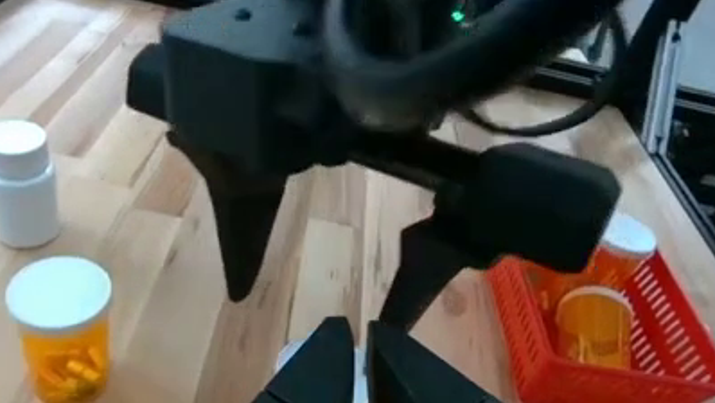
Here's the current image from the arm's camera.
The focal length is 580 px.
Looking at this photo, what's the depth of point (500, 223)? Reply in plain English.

The camera depth at point (500, 223) is 17.4 cm.

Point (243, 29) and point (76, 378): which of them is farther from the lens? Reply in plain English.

Between point (76, 378) and point (243, 29), the one that lies farther from the camera is point (76, 378).

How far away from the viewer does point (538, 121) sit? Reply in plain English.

In this image, the depth of point (538, 121) is roughly 67.6 cm.

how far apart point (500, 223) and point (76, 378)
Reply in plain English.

The distance of point (500, 223) from point (76, 378) is about 21.5 cm.

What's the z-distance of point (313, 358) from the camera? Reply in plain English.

Along the camera's viewing axis, point (313, 358) is 8.5 cm out.

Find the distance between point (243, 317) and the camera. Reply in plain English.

The camera is separated from point (243, 317) by 34.9 cm.

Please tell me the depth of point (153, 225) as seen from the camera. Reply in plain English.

From the lens, point (153, 225) is about 39.5 cm away.

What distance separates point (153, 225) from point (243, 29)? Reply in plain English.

The segment joining point (153, 225) and point (243, 29) has a length of 27.5 cm.

